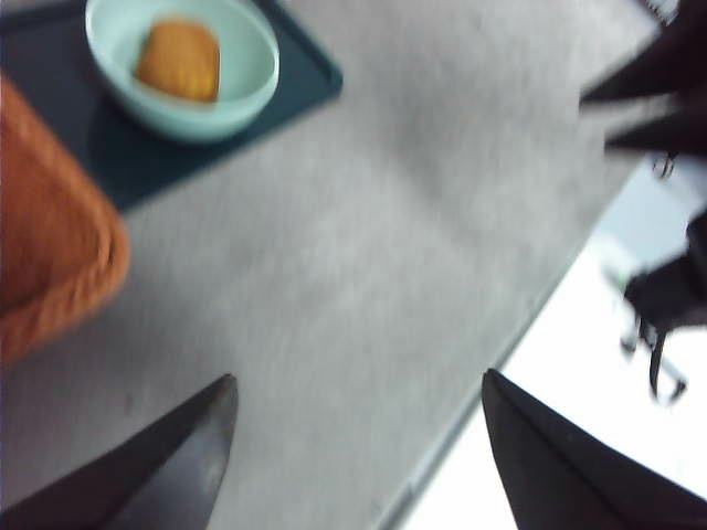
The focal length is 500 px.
<question>Should someone who says the brownish-orange fruit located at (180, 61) appears left of the gripper in the wrist camera view be corrected?</question>
<answer>No.</answer>
<question>Which direction, left or right, would a camera pan that heads away from the brownish-orange fruit?</question>
<answer>Right.</answer>
